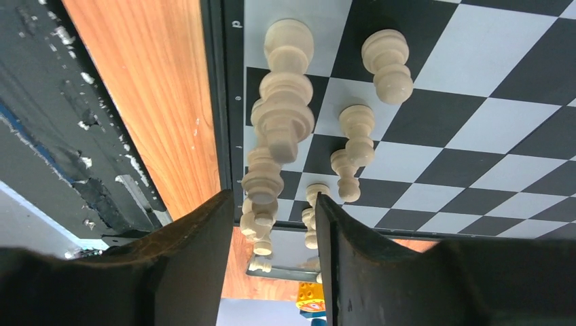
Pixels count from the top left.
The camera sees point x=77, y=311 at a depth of 43 mm.
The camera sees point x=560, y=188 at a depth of 185 mm.
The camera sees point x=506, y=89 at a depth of 124 mm.
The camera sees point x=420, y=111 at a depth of 135 mm.
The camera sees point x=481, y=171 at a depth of 172 mm.
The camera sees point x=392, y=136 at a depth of 149 mm.
